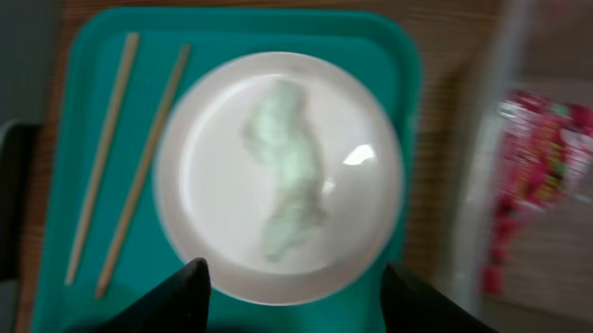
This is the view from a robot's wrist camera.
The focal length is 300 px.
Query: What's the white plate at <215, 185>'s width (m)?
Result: 0.188 metres.
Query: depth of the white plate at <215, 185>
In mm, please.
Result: 245 millimetres.
